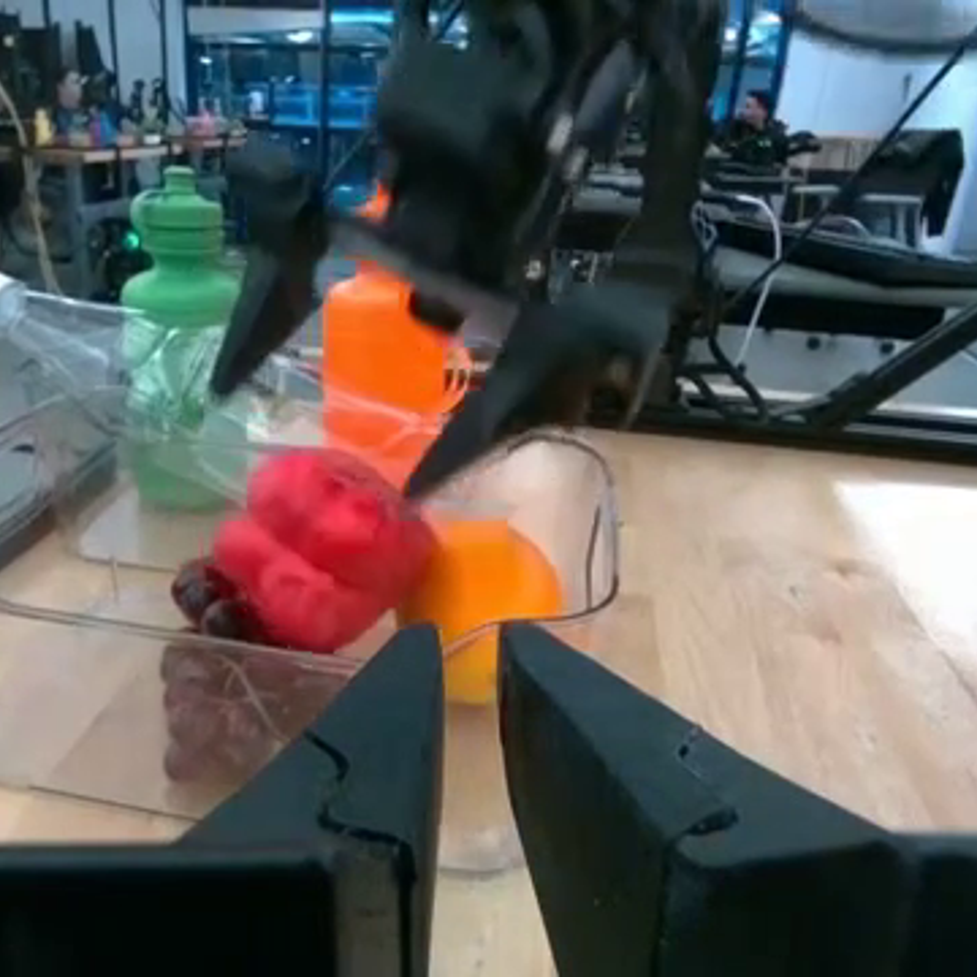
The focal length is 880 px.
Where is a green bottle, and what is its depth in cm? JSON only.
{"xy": [188, 438], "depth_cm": 48.1}
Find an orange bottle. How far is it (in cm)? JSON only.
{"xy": [392, 392], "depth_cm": 50.4}
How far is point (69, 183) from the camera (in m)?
4.367
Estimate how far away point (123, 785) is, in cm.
31.4
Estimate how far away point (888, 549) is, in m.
0.554
